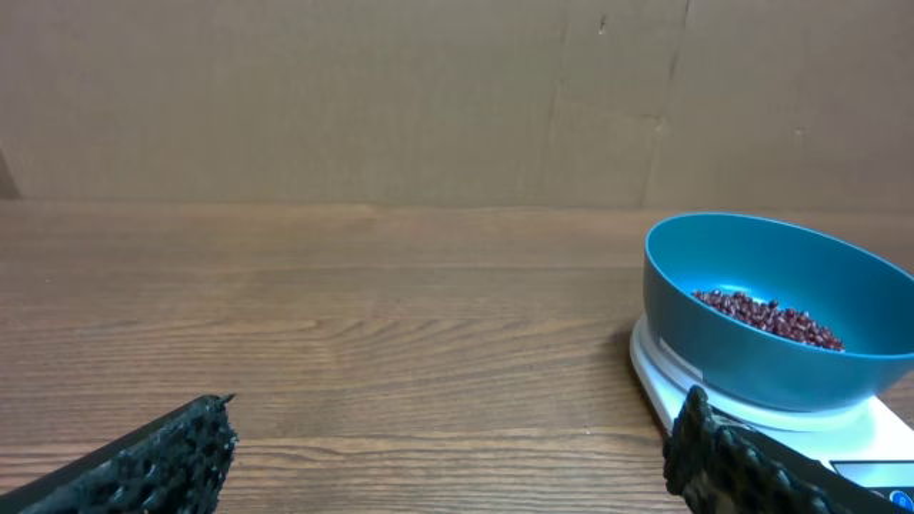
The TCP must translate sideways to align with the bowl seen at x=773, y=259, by 25.1 cm right.
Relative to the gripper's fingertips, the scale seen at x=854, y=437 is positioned 24.4 cm right, 15.1 cm down and 13.5 cm forward.
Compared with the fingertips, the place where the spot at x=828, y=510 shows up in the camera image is lower.
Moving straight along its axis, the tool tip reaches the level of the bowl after 26.0 cm.
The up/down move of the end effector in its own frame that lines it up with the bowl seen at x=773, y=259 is 9.0 cm down.
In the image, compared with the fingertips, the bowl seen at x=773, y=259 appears higher.
